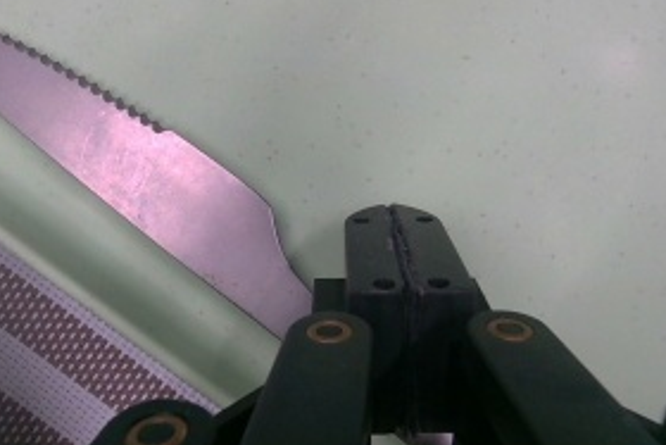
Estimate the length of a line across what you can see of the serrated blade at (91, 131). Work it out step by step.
Physical size ≈ 1.9 cm
Edges: (64, 168), (116, 100)
Size in pixels = sqrt((116 - 64)^2 + (168 - 100)^2) = 86 px
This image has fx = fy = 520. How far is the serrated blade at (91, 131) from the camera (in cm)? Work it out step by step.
Distance = focal length * physical size / size in pixels = 520 * 1.9 / 86 = 11.5 cm
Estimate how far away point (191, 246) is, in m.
0.111
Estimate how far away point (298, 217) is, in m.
0.112
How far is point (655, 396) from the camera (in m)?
0.112
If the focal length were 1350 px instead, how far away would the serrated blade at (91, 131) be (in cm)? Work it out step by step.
Distance = focal length * physical size / size in pixels = 1350 * 1.9 / 86 = 29.8 cm
